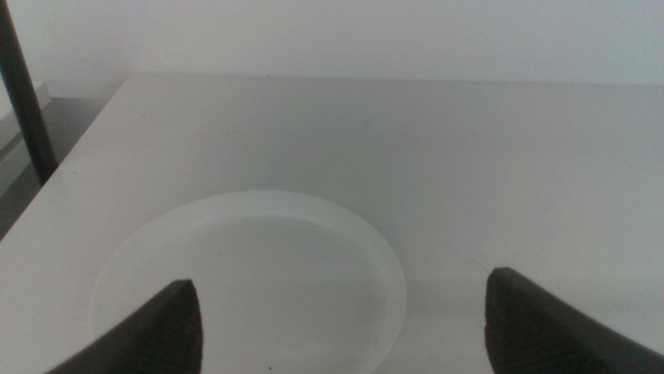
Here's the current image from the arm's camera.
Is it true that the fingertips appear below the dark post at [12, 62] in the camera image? yes
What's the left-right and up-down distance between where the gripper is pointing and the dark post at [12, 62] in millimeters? left by 252, up by 32
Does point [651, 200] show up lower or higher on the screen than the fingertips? higher
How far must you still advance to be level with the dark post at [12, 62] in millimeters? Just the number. 276
